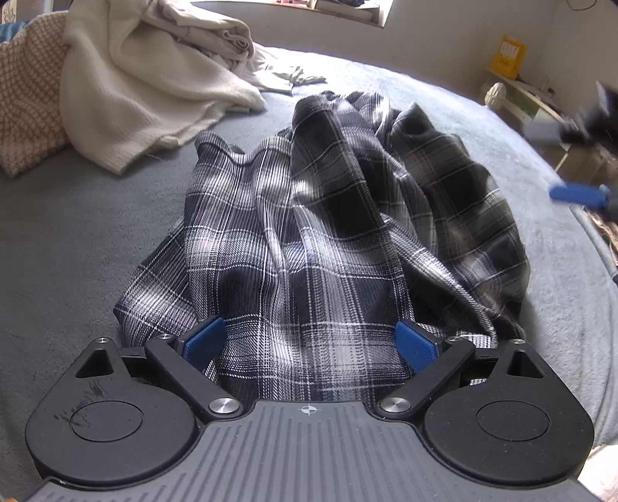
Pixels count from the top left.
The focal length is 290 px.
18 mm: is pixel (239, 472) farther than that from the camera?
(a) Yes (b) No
(a)
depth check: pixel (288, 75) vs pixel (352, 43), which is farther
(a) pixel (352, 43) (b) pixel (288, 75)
(a)
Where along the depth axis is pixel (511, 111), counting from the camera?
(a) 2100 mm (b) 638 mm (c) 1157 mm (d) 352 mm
(c)
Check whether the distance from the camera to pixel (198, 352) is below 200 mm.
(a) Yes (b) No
(a)
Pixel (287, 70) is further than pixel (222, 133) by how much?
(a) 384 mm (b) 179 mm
(b)
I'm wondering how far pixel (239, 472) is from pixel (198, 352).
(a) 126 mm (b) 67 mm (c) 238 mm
(b)
